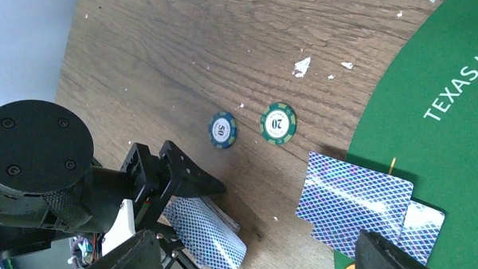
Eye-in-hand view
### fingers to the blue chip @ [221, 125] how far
10.0 inches.

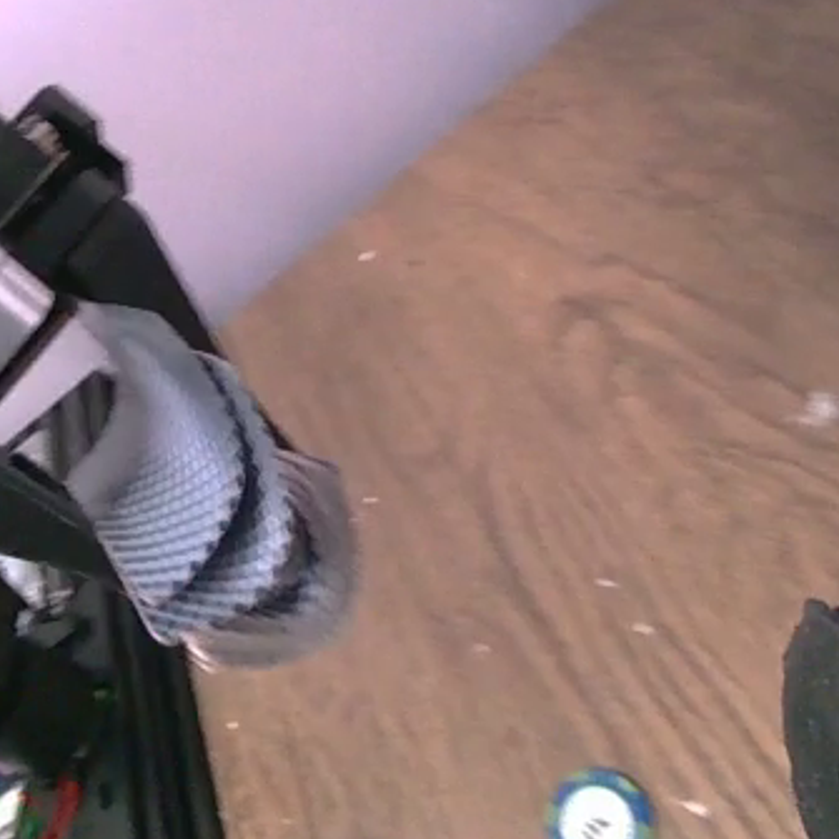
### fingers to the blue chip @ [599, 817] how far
12.6 inches.

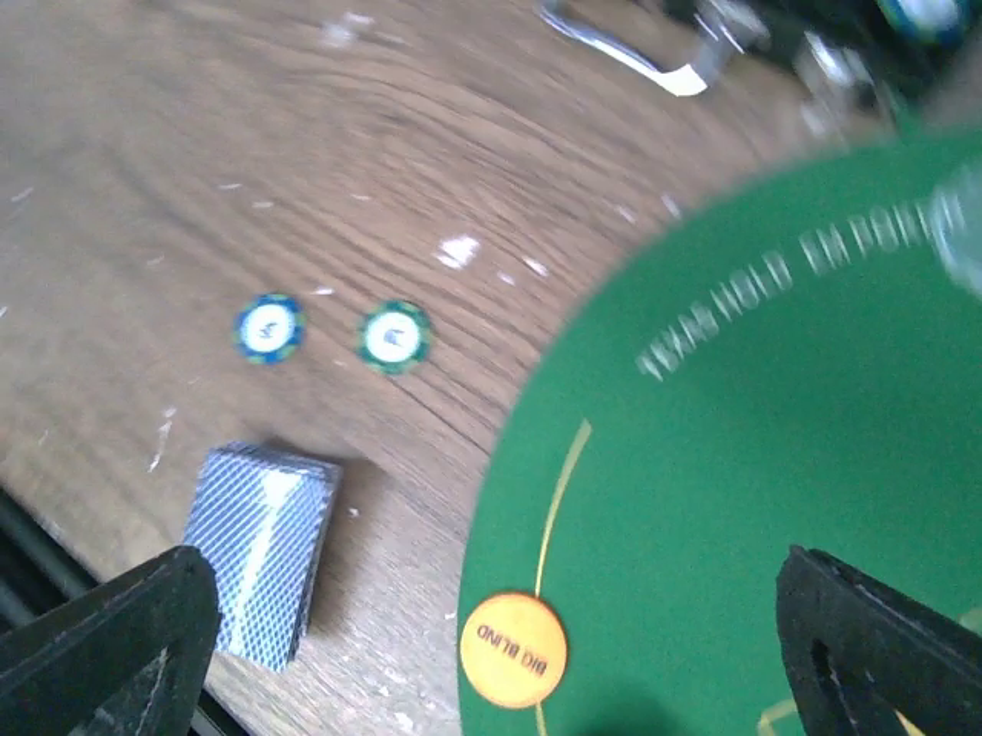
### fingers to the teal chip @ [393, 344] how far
8.9 inches.

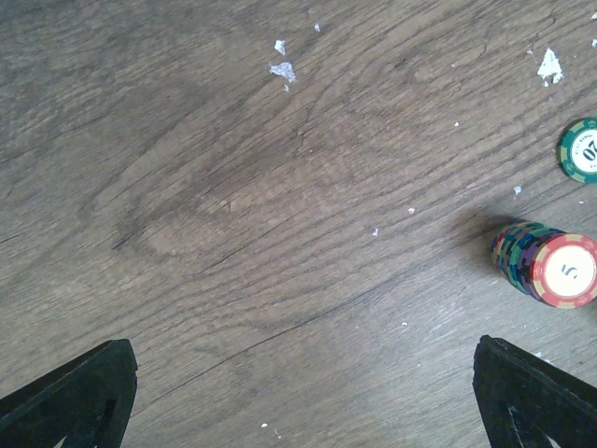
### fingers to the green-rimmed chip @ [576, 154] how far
9.0 inches.

